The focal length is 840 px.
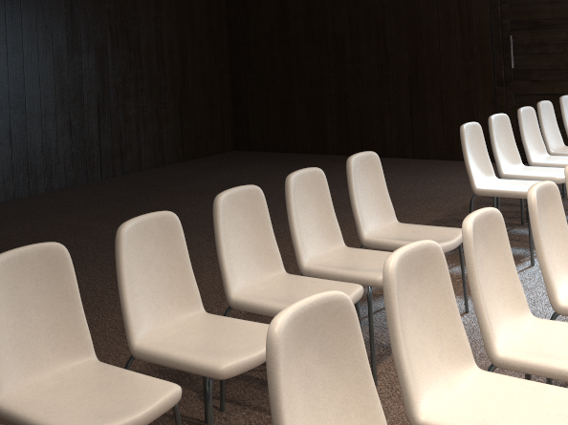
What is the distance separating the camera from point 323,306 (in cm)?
227

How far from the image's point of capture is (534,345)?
3.15 m

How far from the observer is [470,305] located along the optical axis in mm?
5063

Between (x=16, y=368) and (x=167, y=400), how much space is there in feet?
1.71

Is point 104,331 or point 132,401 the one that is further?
point 104,331

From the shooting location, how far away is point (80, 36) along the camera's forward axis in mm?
9534

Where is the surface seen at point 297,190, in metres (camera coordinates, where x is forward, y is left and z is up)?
(4.27, -0.07, 0.11)

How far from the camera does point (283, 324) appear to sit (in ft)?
6.91

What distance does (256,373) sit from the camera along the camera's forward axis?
4184mm

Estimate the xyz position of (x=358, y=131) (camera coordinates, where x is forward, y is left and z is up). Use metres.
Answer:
(10.99, -0.96, 1.05)

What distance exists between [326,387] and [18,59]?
7.48m

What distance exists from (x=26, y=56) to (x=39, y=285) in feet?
21.5

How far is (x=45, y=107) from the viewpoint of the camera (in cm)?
923

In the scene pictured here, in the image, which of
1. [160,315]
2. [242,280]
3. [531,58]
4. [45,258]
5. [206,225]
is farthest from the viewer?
[531,58]

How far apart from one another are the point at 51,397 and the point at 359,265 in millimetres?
1813

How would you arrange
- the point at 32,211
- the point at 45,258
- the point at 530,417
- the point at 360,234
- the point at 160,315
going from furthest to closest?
the point at 32,211 → the point at 360,234 → the point at 160,315 → the point at 45,258 → the point at 530,417

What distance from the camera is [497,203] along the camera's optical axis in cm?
650

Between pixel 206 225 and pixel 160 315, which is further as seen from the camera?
pixel 206 225

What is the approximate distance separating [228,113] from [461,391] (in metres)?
9.50

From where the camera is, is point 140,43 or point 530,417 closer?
point 530,417

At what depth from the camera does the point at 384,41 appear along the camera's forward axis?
1051 centimetres

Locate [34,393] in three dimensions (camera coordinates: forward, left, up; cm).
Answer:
(284, 80, -57)

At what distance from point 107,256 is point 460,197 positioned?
11.4 ft
